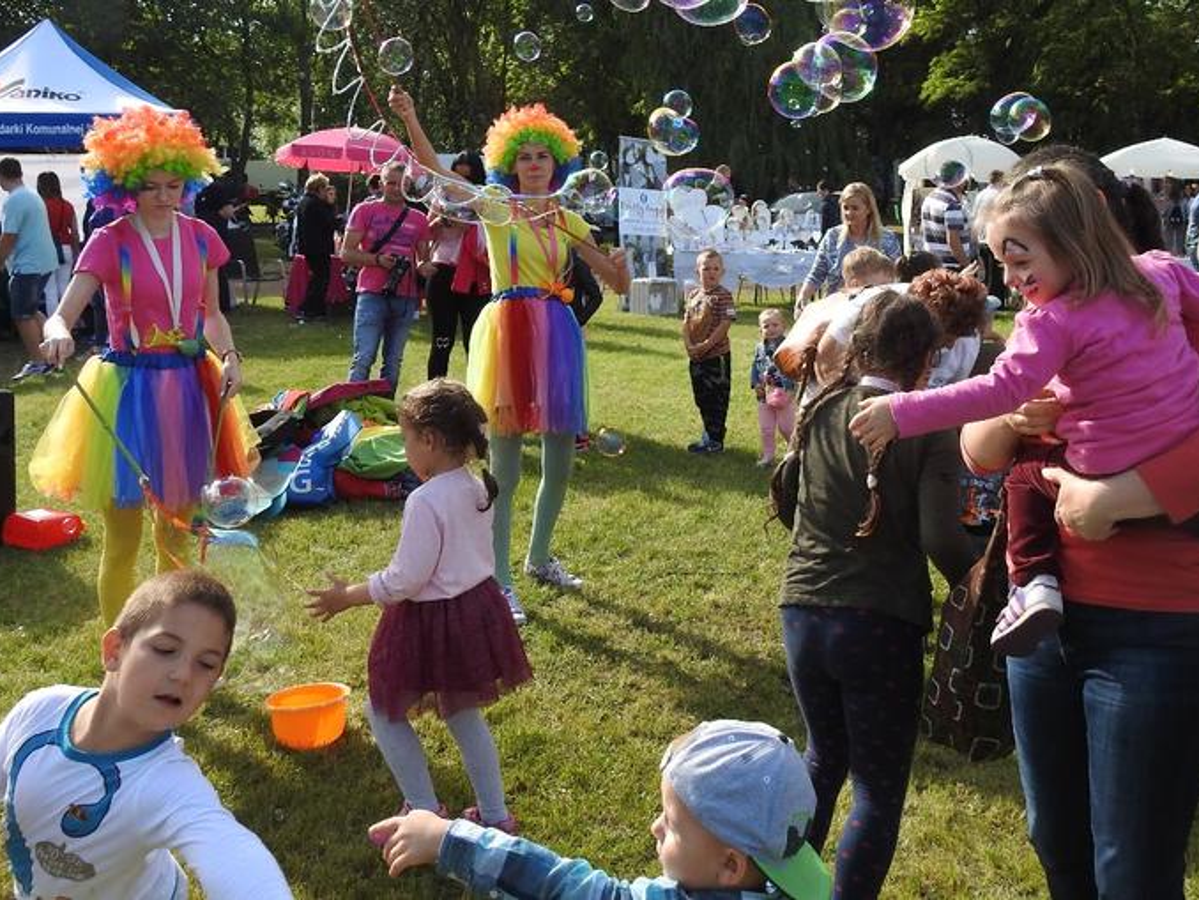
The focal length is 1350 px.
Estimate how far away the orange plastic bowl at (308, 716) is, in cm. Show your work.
Edge pixels: (265, 707), (349, 707)
Real span ≈ 26.4 cm
Span in the image = 349 - 265 = 84 px
Distance from the camera = focal length × real span / span in the image = 1350 × 26.4 / 84 = 424.3 cm
